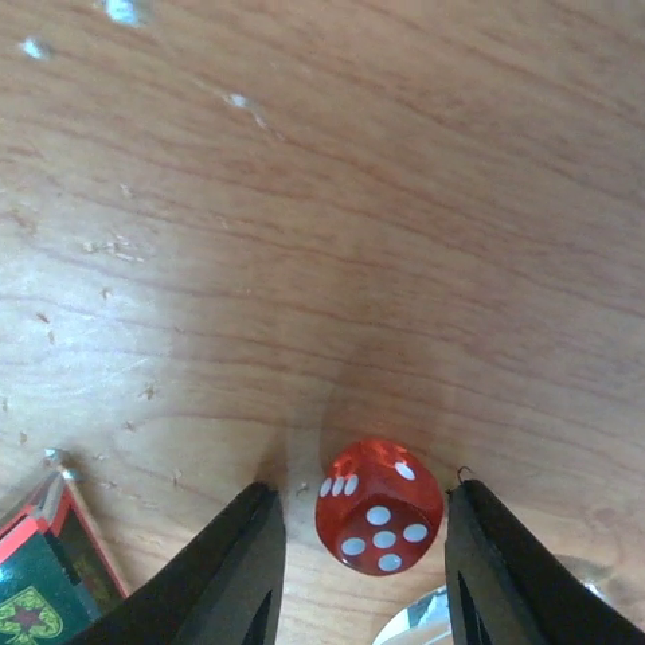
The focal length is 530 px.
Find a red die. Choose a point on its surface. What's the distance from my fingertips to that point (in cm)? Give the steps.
Where the fingertips would meet: pixel (365, 508), depth ≈ 9.5 cm
Red die: pixel (380, 497), depth ≈ 8.0 cm
Forward = object depth - fingertip depth = 8.0 - 9.5 = -1.5 cm
Right of the fingertips ≈ 0.2 cm
Down from the fingertips ≈ -0.7 cm
Total distance = √(forward² + right² + down²) = √((-1.5)² + 0.2² + (-0.7)²) = 1.7 cm
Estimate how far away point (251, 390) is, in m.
0.086
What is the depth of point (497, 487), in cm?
9.8
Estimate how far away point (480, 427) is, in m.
0.093
